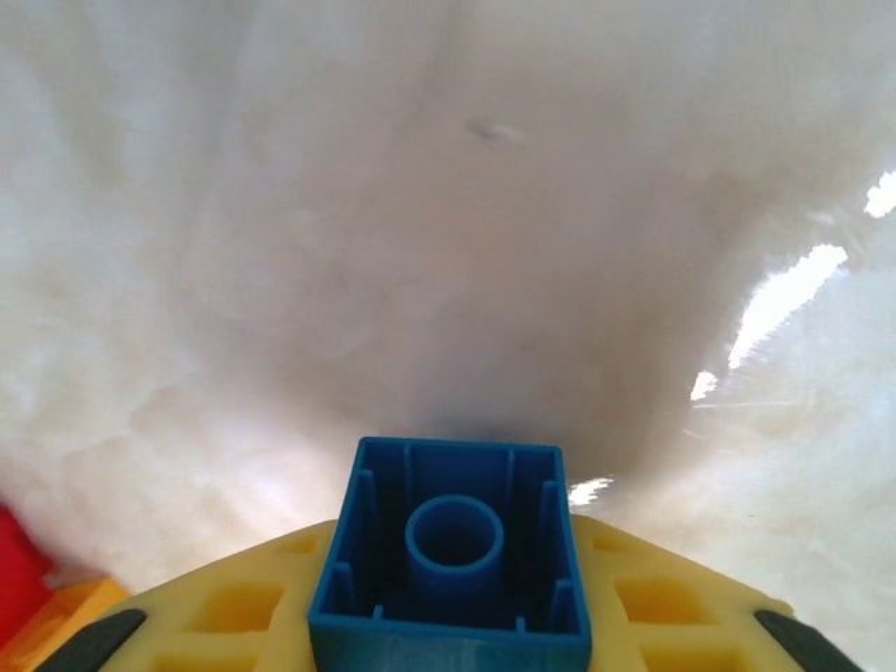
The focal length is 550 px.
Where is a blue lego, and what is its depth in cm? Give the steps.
Location: (450, 574)
Endpoints: (329, 555), (576, 555)
Size in pixels = 576 − 329 = 247 px
Physical size ≈ 3.2 cm
Depth = focal length × physical size ÷ size in pixels = 550 × 3.2 ÷ 247 = 7.1 cm
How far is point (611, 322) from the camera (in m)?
0.084
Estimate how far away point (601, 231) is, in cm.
7.8
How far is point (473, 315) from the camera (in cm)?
8.9
